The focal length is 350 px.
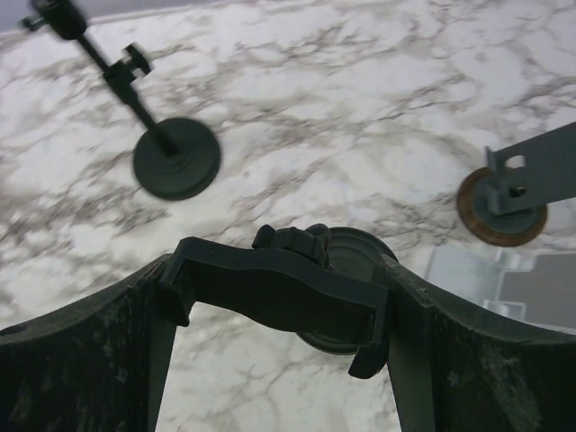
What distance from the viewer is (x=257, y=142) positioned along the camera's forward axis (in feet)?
1.449

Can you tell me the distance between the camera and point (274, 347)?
0.363 metres

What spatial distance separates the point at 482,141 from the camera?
414 millimetres

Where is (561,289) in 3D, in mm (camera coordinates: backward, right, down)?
(-271, 210, 55)

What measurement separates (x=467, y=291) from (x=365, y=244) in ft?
0.426

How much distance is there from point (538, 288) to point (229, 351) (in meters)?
0.291

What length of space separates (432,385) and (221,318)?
1.045 feet

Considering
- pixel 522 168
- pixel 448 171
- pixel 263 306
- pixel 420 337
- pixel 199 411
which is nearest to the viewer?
pixel 420 337

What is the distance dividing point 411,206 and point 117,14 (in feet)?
1.719

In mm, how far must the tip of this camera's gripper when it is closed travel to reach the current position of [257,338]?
244

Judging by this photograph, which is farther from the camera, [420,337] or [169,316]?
[169,316]

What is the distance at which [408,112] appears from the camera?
43.6cm

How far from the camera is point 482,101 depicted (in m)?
0.431

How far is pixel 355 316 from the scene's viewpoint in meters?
0.112

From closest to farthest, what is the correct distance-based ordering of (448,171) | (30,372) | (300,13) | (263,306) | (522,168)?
(30,372), (263,306), (522,168), (448,171), (300,13)

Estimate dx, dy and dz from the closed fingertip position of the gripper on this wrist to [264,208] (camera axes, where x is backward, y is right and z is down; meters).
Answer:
(-0.264, -0.025, -0.031)

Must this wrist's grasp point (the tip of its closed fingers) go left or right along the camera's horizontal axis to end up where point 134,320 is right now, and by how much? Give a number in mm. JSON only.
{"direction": "left", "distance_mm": 39}

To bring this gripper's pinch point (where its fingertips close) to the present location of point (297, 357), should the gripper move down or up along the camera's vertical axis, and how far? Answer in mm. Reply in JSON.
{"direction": "down", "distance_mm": 122}

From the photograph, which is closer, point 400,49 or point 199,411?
point 199,411

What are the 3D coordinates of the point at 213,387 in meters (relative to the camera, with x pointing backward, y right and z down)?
(-0.356, -0.078, 0.171)

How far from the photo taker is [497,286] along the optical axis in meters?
0.355

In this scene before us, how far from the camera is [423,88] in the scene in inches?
17.51

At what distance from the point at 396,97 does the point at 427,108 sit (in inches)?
1.57

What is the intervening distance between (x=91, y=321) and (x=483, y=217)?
15.31 inches

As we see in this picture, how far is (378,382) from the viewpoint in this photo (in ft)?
1.127

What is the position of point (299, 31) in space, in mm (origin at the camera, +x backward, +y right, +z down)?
(-493, 12, -262)

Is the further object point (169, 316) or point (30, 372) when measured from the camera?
point (169, 316)
